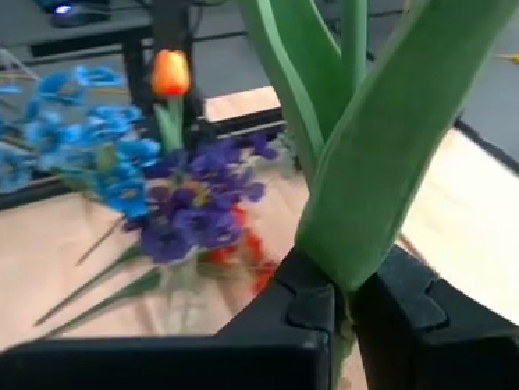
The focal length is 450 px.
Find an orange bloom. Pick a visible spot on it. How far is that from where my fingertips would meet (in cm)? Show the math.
Where the fingertips would meet: pixel (349, 236), depth ≈ 10.9 cm
Orange bloom: pixel (171, 77), depth ≈ 43.1 cm
Ahead = object depth − fingertip depth = 43.1 − 10.9 = 32.2 cm
Right of the fingertips ≈ -13.8 cm
Down from the fingertips ≈ -9.8 cm
Distance = √(ahead² + right² + down²) = √(32.2² + (-13.8)² + (-9.8)²) = 36.4 cm
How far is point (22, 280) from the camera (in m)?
0.574
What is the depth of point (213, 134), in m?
0.802
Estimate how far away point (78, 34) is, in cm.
100.8
